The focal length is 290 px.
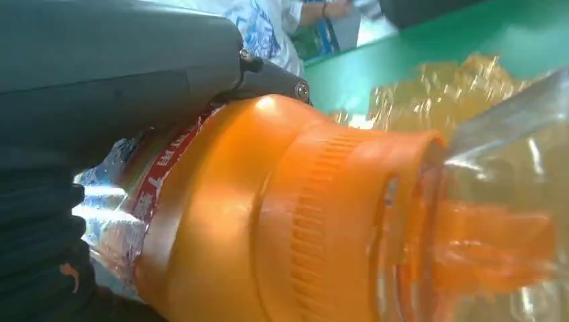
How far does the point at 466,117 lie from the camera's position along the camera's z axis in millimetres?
308
